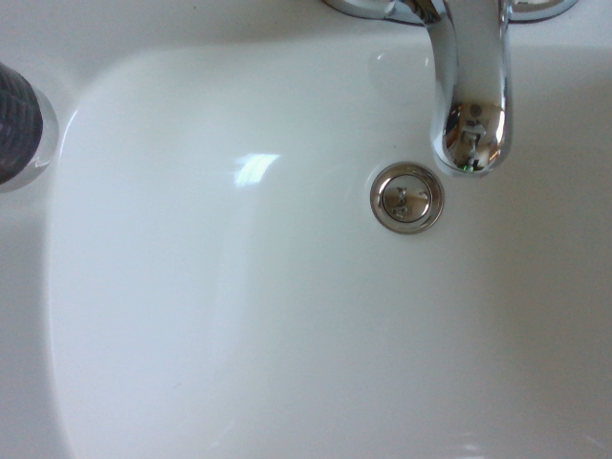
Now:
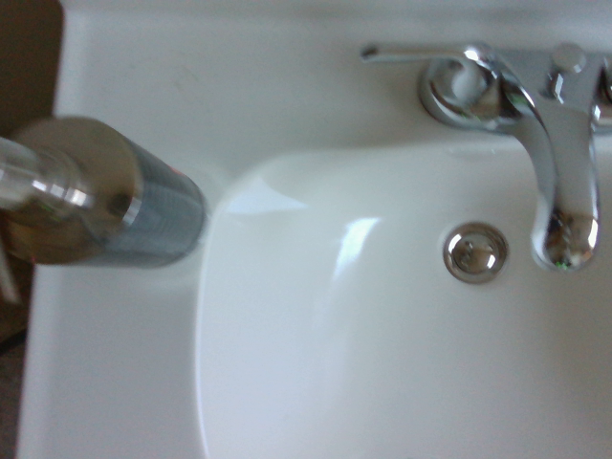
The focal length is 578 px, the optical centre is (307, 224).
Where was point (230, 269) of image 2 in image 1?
[83, 193]
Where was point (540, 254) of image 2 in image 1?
[442, 157]
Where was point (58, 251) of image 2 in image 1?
out of view
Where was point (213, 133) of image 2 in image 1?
[60, 27]
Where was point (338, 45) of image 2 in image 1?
out of view
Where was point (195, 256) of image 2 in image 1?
[42, 180]
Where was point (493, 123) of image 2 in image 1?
[396, 7]
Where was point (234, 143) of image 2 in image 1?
[86, 40]
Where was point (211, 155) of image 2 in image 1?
[58, 54]
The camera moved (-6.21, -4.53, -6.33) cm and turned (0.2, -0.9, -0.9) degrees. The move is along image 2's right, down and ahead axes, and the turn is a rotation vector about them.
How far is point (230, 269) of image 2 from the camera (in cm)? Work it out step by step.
Match in image 1: (83, 193)
Lens distortion: small
With the camera's turn undone = (83, 193) rotated by (-0.2, 0.9, 0.9) degrees = (94, 192)
Shift in x = 94 - 230 = -136 px
Pixels from centre = 94 - 307 = -213 px
Depth = (focal length · move right - pixels from centre · move ahead) / shift = (578 · (-6.21) - (-213) · (-6.33)) / (-136) = (-3589.38 - 1348.29) / (-136) = -4937.67 / (-136) = 36.3 cm
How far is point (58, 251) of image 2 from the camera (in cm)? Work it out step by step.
Match in image 1: out of view, so can't triangulate
Depth ≈ 22.4 cm
